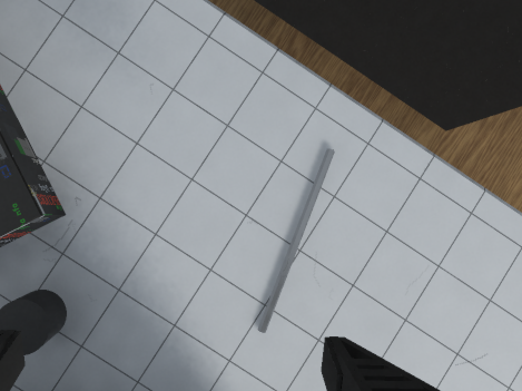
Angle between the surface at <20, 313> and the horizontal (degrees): 0
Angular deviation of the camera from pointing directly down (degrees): 8
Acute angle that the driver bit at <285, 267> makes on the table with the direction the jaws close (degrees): 70
